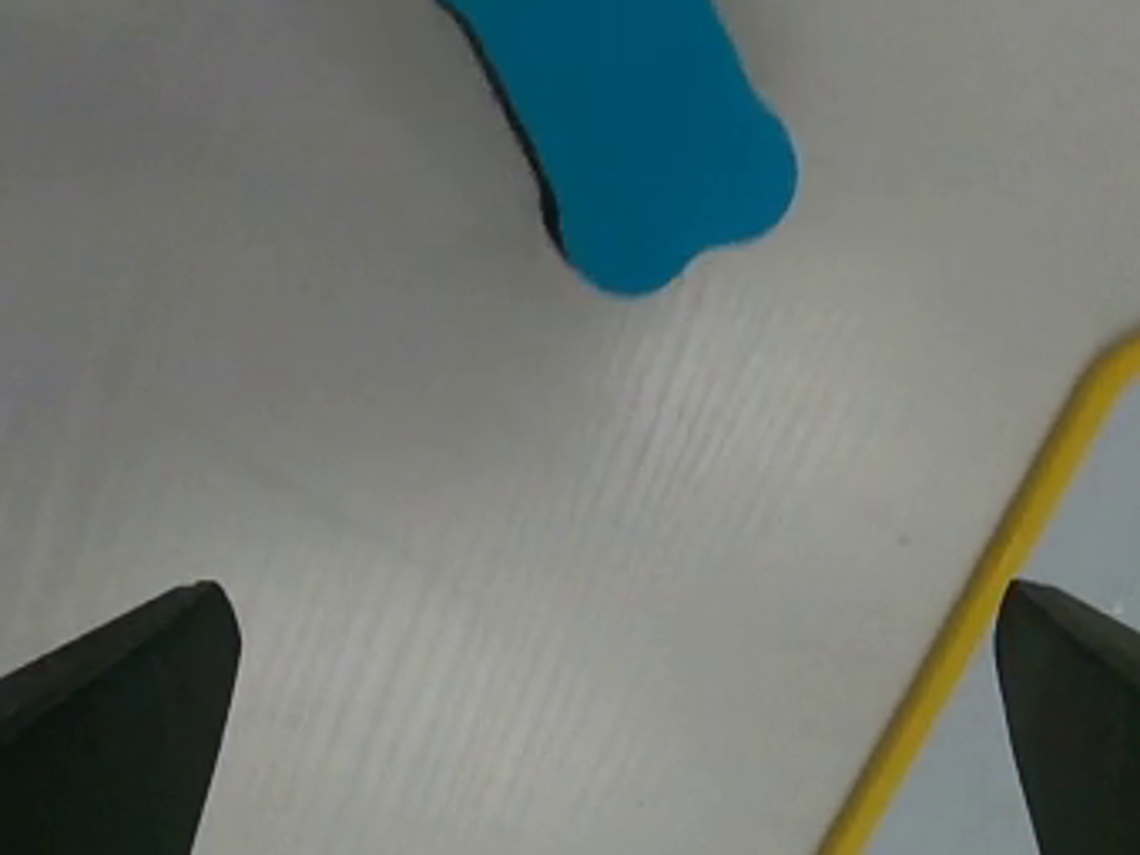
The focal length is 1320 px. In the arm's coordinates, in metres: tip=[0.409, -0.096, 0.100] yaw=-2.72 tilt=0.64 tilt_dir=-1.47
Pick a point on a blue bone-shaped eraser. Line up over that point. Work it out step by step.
Blue bone-shaped eraser: at (608, 38)
Spot straight below the gripper: (504, 422)
Error right in the picture ≈ 0.015 m
Error up in the picture ≈ 0.063 m
Picture right, in the arm's axes = (cos(yaw), sin(yaw)) = (cos(-2.72), sin(-2.72)) = (-0.912, -0.409)
Picture up, in the arm's axes = (-sin(yaw), cos(yaw)) = (0.409, -0.912)
Move = error right * picture right + error up * picture up = 0.015 * (-0.912, -0.409) + 0.063 * (0.409, -0.912) = (0.012, -0.064) m
Goal = tip + move = (0.409, -0.096) + (0.012, -0.064) = (0.421, -0.160) m
Length of the move = sqrt(0.012^2 + (-0.064)^2) = 0.065 m
Lined up before moving (within 0.02 m)? 0.065 >= 0.02, so no
